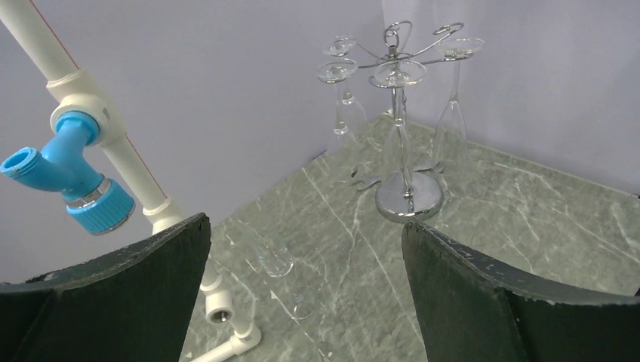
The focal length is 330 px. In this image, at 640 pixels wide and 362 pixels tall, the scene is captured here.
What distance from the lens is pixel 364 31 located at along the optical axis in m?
0.875

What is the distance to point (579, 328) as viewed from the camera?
0.049 m

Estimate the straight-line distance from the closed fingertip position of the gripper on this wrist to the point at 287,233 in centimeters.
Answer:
60.7

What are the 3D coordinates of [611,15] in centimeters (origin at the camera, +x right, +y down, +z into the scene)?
(46.9, -26.9, 51.8)

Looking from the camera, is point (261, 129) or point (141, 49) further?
point (261, 129)

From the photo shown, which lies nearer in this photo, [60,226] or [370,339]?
[370,339]

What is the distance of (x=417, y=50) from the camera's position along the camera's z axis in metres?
0.852

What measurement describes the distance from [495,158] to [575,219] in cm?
21.9

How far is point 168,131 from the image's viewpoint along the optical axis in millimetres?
682

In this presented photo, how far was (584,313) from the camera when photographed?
0.047 meters

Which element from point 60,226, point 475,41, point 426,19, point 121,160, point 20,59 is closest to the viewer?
point 121,160

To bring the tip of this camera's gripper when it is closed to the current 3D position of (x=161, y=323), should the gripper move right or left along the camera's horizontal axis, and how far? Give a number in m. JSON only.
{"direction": "left", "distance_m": 0.044}

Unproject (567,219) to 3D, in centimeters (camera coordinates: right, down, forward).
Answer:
(45.6, 6.6, 59.1)

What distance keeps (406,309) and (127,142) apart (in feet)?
1.556

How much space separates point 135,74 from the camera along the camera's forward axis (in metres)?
0.607

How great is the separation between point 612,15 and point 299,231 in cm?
67.6

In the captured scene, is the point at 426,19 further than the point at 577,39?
Yes

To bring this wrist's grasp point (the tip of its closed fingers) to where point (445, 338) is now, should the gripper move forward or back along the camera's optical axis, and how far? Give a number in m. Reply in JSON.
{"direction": "back", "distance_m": 0.052}

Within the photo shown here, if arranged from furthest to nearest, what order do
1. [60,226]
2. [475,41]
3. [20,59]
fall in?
[60,226], [20,59], [475,41]

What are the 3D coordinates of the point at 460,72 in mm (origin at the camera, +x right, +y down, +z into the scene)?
(343, -270, 785)

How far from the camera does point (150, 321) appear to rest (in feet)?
0.314

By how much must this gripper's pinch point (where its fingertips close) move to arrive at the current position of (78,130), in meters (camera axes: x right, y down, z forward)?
(-0.177, -0.058, 0.097)

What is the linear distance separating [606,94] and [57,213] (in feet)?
3.425

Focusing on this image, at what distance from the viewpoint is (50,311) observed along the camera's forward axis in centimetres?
6.0

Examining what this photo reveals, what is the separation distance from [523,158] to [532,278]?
78.2 centimetres

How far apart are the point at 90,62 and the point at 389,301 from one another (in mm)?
662

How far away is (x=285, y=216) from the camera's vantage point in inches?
31.08
